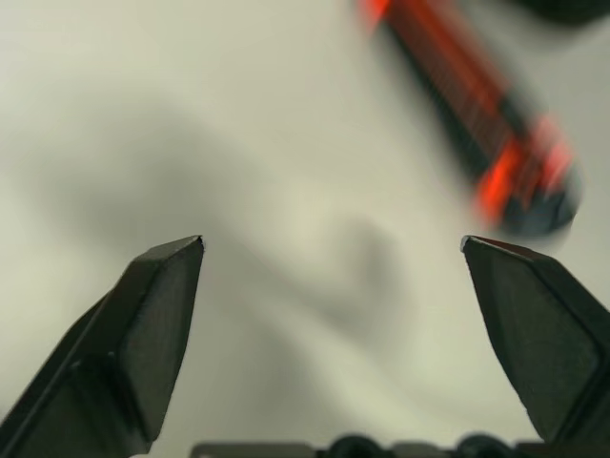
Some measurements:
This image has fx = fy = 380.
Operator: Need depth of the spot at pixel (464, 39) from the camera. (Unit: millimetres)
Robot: 148
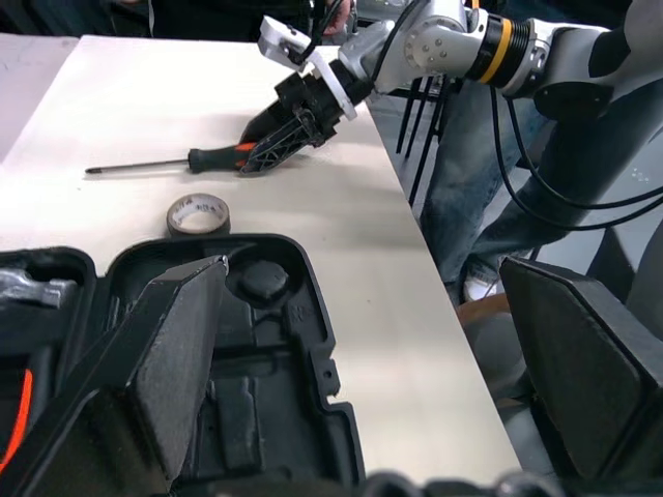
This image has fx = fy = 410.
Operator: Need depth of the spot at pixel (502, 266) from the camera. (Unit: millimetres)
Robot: 104
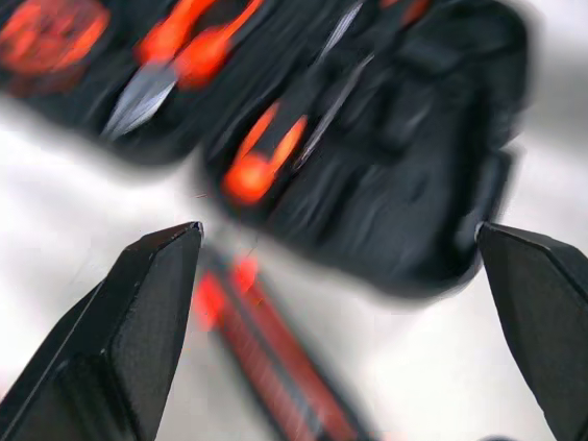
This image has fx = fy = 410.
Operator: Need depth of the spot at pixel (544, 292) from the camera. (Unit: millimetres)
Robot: 74
